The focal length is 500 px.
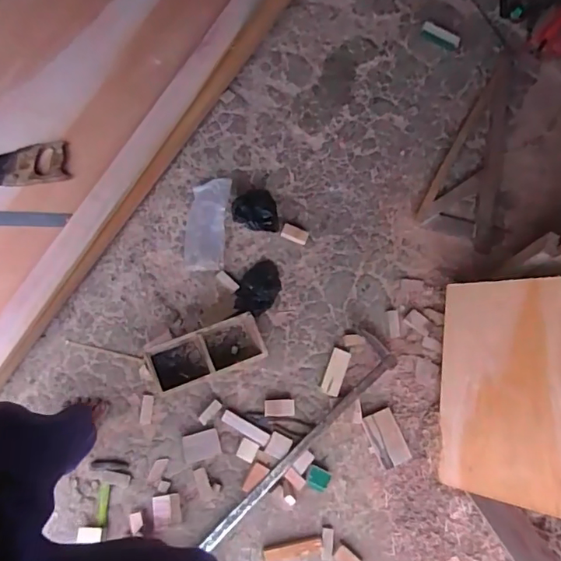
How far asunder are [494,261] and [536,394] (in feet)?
1.47

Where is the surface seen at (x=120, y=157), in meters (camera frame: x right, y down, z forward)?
(-0.448, -0.345, 1.379)

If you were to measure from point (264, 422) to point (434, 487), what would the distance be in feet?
1.56

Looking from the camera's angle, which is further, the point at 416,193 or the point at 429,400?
the point at 416,193

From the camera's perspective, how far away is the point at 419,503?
130.2 centimetres

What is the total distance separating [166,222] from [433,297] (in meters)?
0.81

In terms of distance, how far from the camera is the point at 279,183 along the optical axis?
5.029 ft

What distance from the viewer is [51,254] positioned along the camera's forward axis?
1294mm

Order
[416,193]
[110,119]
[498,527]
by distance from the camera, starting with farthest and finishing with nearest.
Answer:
[416,193], [110,119], [498,527]

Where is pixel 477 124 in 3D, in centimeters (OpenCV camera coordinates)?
(65.4, -52.0, 169.4)

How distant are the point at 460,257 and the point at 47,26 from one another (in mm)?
1402

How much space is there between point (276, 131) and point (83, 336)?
0.85 meters

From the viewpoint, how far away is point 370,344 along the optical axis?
139.3 centimetres

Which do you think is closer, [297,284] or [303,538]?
[303,538]

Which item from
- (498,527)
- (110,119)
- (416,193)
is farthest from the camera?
(416,193)

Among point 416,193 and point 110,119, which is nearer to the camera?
point 110,119

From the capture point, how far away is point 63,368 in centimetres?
127.7

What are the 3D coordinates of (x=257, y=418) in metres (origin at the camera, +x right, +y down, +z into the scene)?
(-0.063, 0.371, 1.317)

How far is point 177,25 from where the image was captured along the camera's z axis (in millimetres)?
1528

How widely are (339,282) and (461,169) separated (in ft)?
1.91

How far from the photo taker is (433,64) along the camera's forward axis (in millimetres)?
1705

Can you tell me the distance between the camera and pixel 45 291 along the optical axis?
4.234 ft

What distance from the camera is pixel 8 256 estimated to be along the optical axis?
126.9 cm
